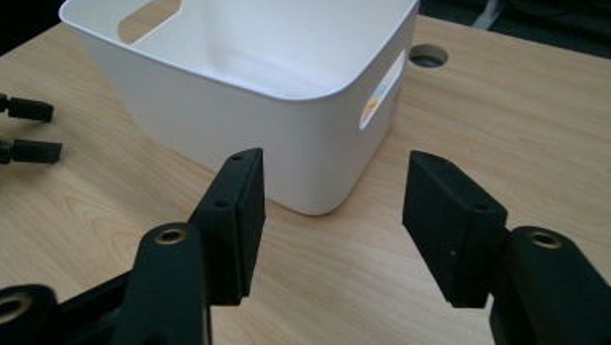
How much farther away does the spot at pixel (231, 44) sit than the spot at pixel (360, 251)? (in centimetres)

about 14.1 centimeters

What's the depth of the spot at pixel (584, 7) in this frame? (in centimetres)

about 163.9 centimeters

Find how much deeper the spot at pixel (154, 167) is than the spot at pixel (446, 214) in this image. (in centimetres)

about 28.0 centimeters

